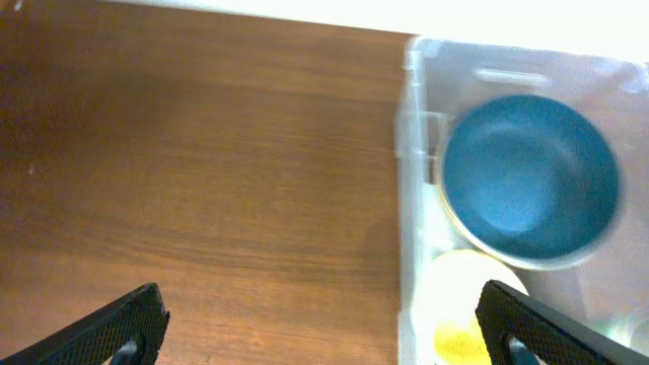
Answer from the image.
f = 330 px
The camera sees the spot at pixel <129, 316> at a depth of 7.8 cm.
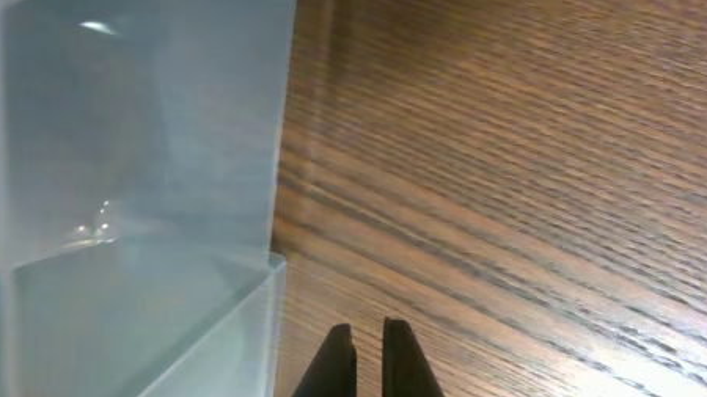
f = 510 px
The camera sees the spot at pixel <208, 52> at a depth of 15.3 cm.
